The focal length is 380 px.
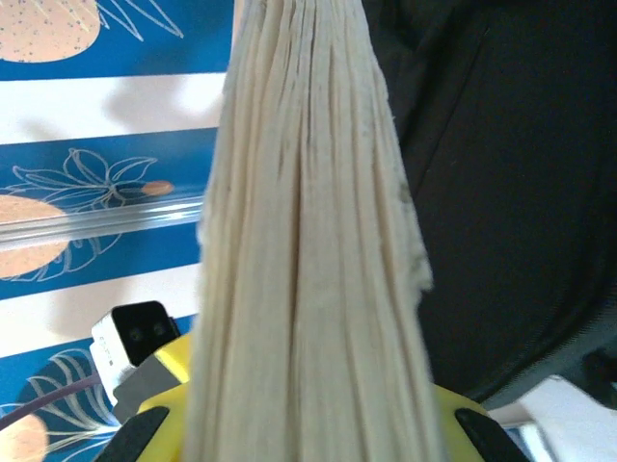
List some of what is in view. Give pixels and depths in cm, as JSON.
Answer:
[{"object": "backpack", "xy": [501, 172], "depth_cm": 21.8}]

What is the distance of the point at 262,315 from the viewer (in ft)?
0.221

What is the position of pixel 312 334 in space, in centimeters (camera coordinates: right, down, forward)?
(0.1, 1.8, 6.5)

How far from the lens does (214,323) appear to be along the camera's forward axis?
2.74 inches

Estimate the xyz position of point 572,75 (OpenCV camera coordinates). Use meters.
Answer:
(0.121, -0.070, 0.169)

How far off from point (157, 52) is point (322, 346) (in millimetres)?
504

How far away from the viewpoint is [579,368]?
22.7 centimetres

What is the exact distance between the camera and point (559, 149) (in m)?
0.180

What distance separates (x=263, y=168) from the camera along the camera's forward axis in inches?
3.05

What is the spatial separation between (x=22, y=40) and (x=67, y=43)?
1.63 inches

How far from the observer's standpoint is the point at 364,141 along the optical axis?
0.263 feet

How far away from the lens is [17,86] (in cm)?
46.0

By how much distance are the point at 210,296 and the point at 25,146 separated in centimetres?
64.7

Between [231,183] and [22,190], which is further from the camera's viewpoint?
[22,190]

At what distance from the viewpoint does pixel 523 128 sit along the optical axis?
199 mm

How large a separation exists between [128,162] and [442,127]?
0.577 metres

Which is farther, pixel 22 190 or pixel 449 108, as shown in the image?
pixel 22 190

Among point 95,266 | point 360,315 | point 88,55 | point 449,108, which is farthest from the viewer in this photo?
point 95,266
